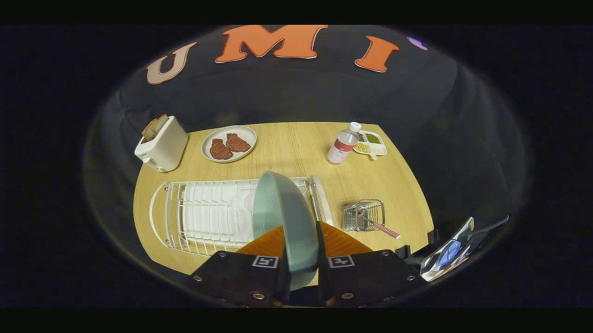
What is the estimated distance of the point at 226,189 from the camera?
405mm

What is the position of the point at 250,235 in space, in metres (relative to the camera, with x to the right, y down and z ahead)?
(-0.133, 0.191, 0.352)

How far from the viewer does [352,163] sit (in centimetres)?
52.2

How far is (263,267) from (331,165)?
46.6 cm

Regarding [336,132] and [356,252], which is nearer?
[356,252]

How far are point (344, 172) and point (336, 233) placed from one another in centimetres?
40.4

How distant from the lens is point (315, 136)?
566mm

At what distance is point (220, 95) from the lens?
0.458 meters

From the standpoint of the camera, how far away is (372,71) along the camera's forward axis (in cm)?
42.7

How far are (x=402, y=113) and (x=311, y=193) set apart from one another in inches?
27.98

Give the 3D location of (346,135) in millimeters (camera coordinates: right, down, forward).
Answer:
(121, -113, 383)

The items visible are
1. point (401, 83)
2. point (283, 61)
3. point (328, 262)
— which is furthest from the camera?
point (401, 83)

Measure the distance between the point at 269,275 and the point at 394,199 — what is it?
54.8cm

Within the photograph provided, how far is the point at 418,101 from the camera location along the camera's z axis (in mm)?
539

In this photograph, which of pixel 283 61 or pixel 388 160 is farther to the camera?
pixel 388 160

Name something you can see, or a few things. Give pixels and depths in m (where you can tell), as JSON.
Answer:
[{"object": "white dish rack", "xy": [208, 215], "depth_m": 0.359}, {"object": "edge-up green plate", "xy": [285, 217], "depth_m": 0.109}, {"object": "spoon", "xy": [382, 228]}, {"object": "table", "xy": [296, 148], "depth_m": 0.525}, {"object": "wire basket", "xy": [363, 215]}]

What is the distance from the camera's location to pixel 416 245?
0.383 meters

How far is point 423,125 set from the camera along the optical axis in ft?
2.289
